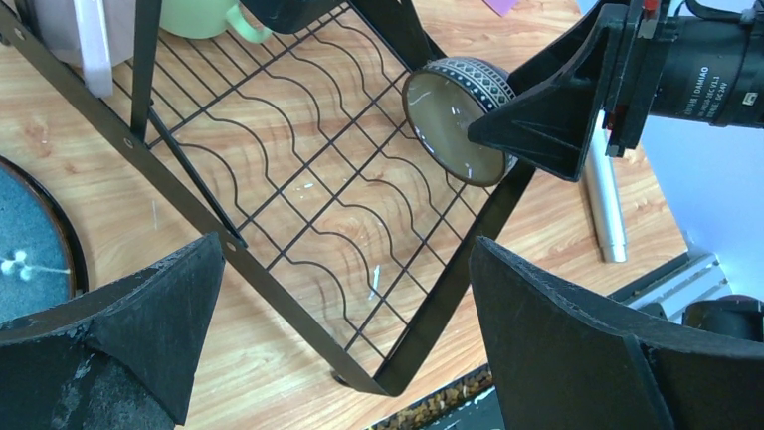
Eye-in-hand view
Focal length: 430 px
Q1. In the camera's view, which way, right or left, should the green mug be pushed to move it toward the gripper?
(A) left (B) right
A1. B

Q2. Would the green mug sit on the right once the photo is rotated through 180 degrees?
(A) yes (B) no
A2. A

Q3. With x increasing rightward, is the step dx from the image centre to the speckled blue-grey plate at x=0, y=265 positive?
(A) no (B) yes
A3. A

